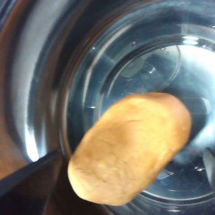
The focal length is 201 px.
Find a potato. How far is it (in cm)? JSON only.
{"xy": [128, 148], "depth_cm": 10.8}
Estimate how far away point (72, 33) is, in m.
0.14
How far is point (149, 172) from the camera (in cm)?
10.7
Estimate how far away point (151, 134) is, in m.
0.11
